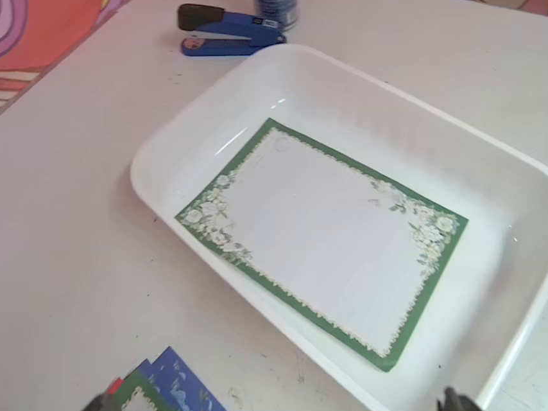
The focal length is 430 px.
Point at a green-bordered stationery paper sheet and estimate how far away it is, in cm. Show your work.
Location: (341, 241)
Opposite edges: (231, 159), (429, 298)
Apparent size = √((429 − 231)² + (298 − 159)²) = 242 px
Physical size ≈ 24.4 cm
Depth = focal length × physical size / apparent size = 430 × 24.4 / 242 = 43.4 cm
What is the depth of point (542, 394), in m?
0.333
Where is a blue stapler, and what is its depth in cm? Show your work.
Location: (234, 32)
Opposite edges: (181, 30), (281, 30)
Apparent size = 281 − 181 = 100 px
Physical size ≈ 14.0 cm
Depth = focal length × physical size / apparent size = 430 × 14.0 / 100 = 60.2 cm
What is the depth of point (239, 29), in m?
0.594
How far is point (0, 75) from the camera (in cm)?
61.0
